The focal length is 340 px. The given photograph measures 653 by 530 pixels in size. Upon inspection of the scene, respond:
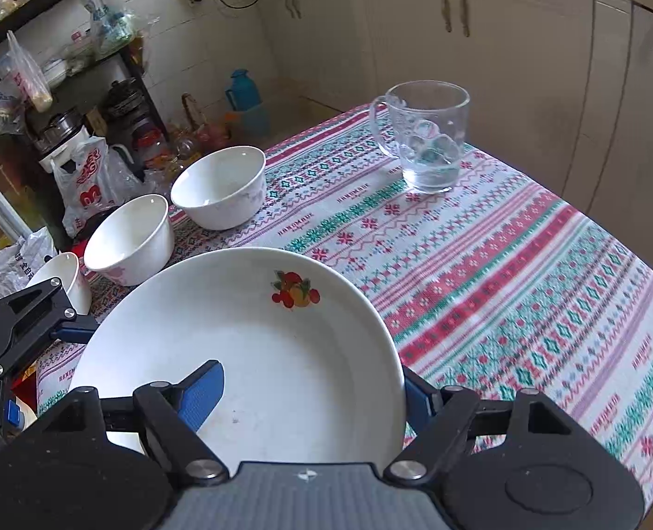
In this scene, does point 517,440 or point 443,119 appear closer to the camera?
point 517,440

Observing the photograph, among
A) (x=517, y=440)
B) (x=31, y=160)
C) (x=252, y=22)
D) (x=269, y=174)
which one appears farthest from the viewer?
(x=252, y=22)

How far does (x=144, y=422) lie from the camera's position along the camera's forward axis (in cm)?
7.1

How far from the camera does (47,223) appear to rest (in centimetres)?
106.2

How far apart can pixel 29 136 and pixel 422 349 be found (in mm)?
1560

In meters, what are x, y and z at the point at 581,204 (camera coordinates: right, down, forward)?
(0.644, -0.166, 0.695)

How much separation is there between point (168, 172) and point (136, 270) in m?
1.03

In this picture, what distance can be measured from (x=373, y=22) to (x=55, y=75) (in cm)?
116.4

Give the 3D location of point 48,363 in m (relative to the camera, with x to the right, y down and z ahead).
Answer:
(-0.311, 0.104, 0.285)

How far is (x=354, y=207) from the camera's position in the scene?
345 millimetres

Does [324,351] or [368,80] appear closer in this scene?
[324,351]

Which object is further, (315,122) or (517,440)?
(315,122)

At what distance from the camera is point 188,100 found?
139.0cm

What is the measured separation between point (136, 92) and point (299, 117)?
0.82 meters

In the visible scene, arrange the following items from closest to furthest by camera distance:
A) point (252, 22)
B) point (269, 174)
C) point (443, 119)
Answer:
point (443, 119), point (269, 174), point (252, 22)

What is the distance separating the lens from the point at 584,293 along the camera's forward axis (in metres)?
0.23

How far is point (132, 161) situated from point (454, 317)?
4.934 feet

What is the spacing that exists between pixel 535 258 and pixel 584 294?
0.06 metres

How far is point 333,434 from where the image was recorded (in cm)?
13.4

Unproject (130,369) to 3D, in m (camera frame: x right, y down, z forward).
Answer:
(-0.102, 0.053, 0.154)

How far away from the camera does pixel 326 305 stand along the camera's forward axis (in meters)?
0.16

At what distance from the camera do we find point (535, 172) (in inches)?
30.96

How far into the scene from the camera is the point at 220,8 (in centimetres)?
130.5
